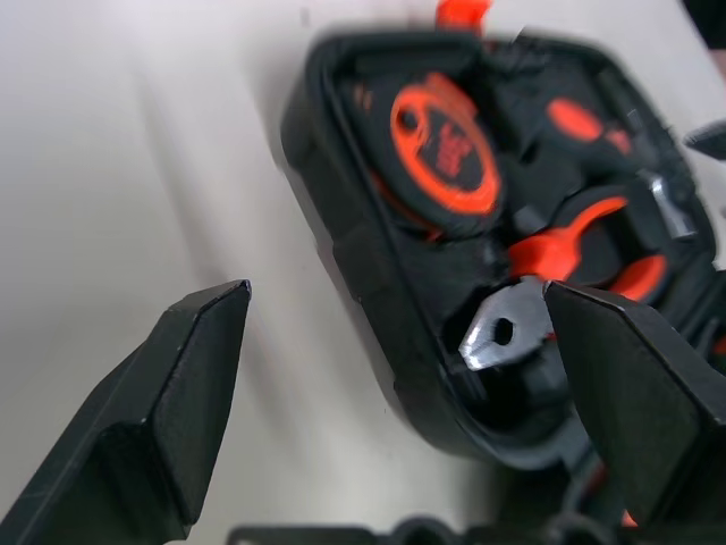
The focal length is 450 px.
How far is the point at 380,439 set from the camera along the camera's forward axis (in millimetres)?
138

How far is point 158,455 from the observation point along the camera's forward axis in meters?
0.061

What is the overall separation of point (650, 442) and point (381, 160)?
0.098 meters

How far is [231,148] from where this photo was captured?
0.143m

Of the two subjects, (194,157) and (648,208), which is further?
(648,208)

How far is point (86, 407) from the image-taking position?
0.200ft

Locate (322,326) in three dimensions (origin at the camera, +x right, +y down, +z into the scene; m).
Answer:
(-0.014, 0.016, 0.141)

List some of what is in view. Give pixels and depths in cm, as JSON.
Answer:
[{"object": "tape measure", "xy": [445, 149], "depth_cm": 15.3}]

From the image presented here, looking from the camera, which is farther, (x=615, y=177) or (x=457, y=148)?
(x=615, y=177)

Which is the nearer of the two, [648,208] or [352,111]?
[352,111]

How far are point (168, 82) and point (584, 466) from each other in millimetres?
177

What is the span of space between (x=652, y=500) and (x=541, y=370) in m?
0.078

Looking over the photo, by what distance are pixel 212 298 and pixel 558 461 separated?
117 mm

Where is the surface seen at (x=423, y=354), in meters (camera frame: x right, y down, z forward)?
(0.016, 0.023, 0.128)

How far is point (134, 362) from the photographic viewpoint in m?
0.066

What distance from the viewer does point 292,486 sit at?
118 millimetres

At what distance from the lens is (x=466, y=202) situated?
15.0 centimetres

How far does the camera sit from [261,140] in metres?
0.150
